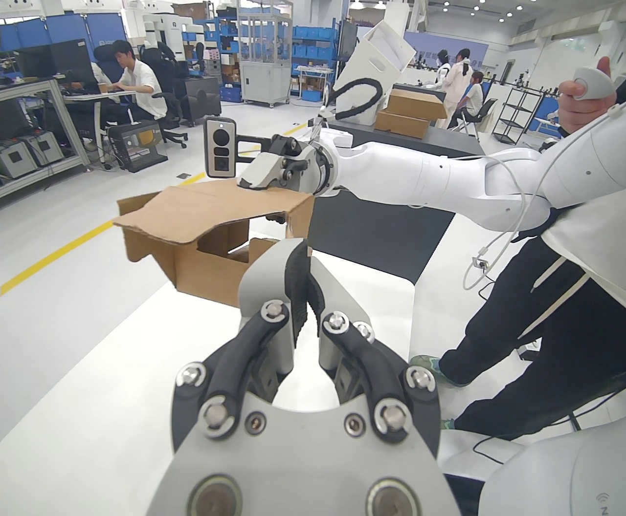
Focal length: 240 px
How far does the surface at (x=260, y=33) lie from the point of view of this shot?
498 centimetres.

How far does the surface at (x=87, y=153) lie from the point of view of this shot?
244 centimetres.

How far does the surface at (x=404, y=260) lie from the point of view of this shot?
126 centimetres.

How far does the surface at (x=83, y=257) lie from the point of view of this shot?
152 centimetres.

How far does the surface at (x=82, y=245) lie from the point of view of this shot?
160 centimetres.

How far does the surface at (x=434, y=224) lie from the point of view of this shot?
108 centimetres.

